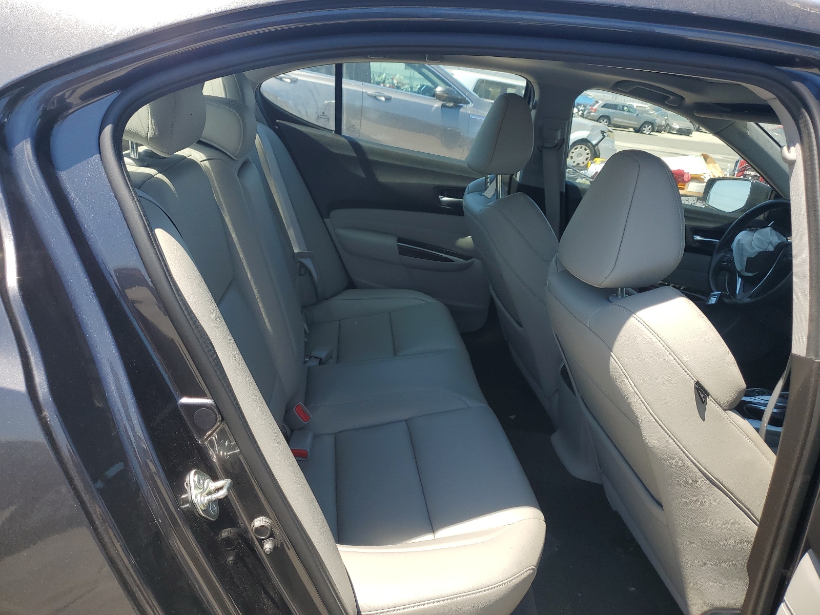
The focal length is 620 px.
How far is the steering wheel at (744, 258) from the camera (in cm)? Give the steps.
Opposite edges: (757, 204), (757, 302)
Physical size ~ 31.3 cm
Size in the image = 302 - 204 = 98 px
Depth = focal length * physical size / size in the image = 620 * 31.3 / 98 = 198.0 cm
